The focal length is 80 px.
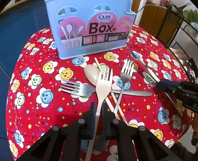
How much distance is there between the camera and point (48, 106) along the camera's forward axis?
0.123 m

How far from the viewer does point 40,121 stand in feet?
0.349

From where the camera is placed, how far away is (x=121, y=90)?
145 millimetres

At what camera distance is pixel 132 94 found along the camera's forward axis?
143 mm

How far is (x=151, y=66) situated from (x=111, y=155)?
0.212 m

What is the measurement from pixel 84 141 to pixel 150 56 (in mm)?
266

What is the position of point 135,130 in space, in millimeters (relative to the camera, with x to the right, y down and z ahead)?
(36, 48, 66)

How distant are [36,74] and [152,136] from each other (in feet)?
0.749

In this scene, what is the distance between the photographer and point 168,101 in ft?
0.454

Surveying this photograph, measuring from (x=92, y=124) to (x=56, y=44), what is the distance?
16.3cm

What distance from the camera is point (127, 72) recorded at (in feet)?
0.561

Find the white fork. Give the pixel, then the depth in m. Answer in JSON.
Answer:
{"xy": [103, 83], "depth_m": 0.150}

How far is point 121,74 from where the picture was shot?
167 millimetres

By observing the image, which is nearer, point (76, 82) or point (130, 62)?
point (76, 82)

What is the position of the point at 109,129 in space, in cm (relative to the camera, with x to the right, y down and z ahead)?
(1.0, 4.6, 7.1)

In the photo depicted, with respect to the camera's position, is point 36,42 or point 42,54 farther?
point 36,42

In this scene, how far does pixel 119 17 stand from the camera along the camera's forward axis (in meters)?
0.135

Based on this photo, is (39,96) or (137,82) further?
(137,82)
